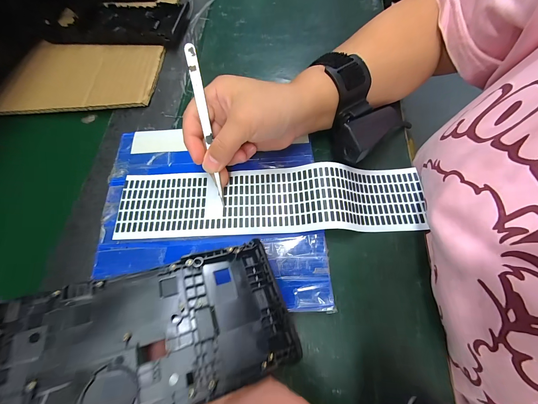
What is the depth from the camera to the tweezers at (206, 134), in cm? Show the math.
Opposite edges: (188, 43), (222, 203)
Physical span across the view ≈ 14.1 cm
Apparent span = sqrt((222 - 188)^2 + (203 - 43)^2) = 164 px
Focal length ≈ 240 px
Depth = focal length * physical span / apparent span = 240 * 14.1 / 164 = 20.6 cm
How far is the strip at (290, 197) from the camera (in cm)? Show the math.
Opposite edges: (119, 205), (423, 195)
Physical span across the view ≈ 28.6 cm
Apparent span = sqrt((423 - 119)^2 + (205 - 195)^2) = 304 px
Depth = focal length * physical span / apparent span = 240 * 28.6 / 304 = 22.6 cm
